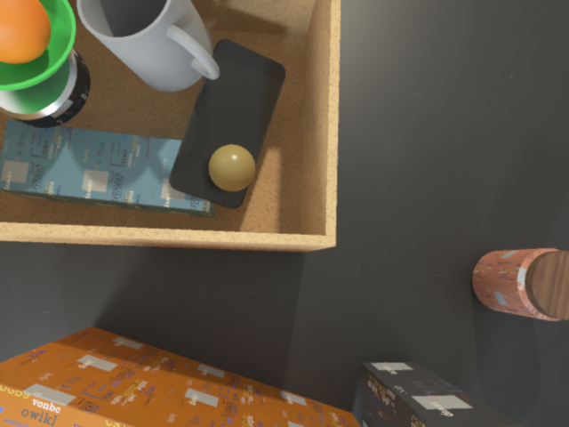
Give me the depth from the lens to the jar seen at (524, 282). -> 40.3 cm
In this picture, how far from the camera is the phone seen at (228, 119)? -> 42.2 cm
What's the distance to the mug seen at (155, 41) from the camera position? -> 33.9 cm
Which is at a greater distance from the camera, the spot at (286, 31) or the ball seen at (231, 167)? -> the spot at (286, 31)
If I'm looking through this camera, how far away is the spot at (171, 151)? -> 42.3 cm
